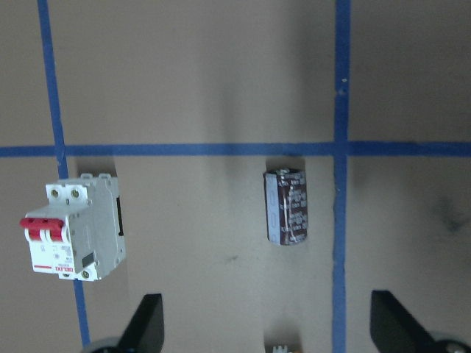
The capacitor seen at column 285, row 207: lateral and vertical shift needed to align the TCP?
(a) 2.2 cm right; 2.8 cm up (b) 2.2 cm right; 2.8 cm down (c) 2.2 cm left; 2.8 cm down (d) 2.2 cm left; 2.8 cm up
Answer:
a
Along the gripper's pointing direction, would the capacitor seen at column 285, row 207 lie beyond a 6 cm advance?
(a) No (b) Yes
Answer:
b
